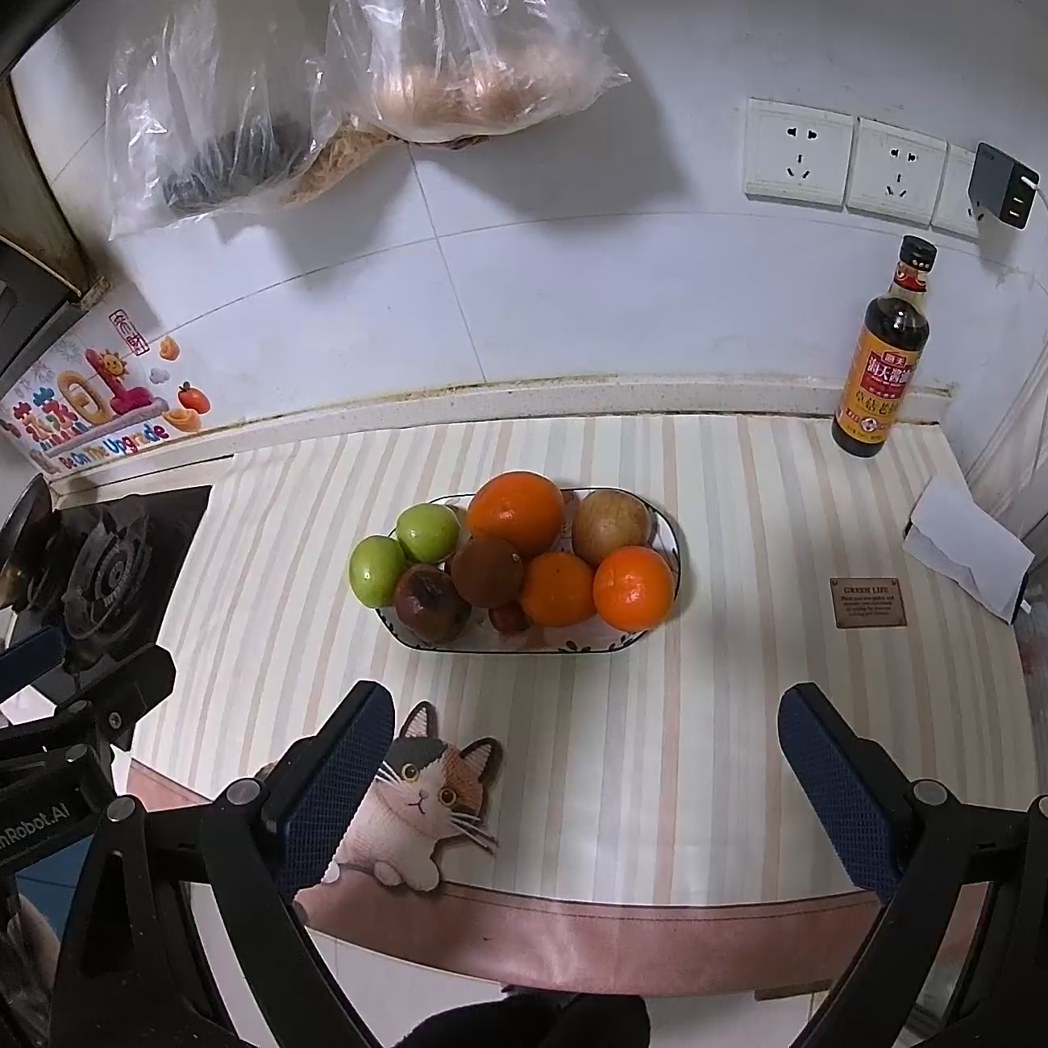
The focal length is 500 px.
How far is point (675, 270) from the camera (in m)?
0.395
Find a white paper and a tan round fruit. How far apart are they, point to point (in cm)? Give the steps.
White paper: pixel (967, 549), depth ≈ 38.7 cm
Tan round fruit: pixel (611, 525), depth ≈ 39.3 cm
Gap across the image ≈ 35.7 cm
Depth gap = 39.3 - 38.7 = 0.6 cm
Straight-line distance = √(gap across the image² + depth gap²) = √(35.7² + 0.6²) = 35.7 cm
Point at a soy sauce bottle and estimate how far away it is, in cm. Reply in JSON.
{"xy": [882, 363], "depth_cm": 37.7}
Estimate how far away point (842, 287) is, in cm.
38.1
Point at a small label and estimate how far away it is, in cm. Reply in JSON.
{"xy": [867, 601], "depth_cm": 40.2}
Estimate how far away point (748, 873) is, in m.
0.303
